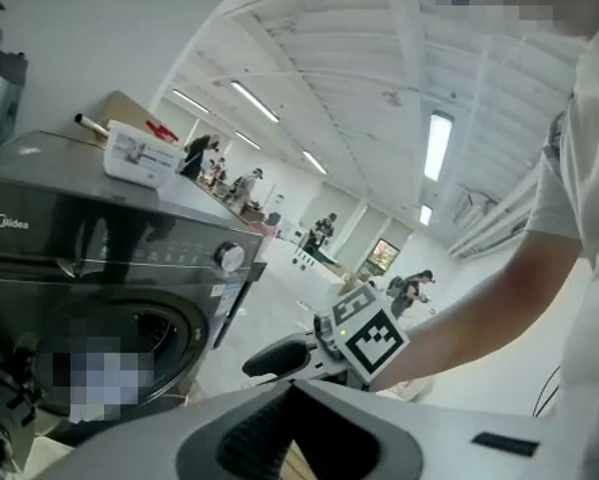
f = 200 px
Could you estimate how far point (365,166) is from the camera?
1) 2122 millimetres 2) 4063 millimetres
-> 2
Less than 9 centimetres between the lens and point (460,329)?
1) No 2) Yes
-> 1
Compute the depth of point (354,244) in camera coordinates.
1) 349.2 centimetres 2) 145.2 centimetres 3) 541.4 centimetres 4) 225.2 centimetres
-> 3
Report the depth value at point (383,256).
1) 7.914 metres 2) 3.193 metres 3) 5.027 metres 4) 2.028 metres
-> 3
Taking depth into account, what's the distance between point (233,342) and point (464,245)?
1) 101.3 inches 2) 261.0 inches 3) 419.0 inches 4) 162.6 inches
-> 4
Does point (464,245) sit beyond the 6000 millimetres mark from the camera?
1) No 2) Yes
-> 1
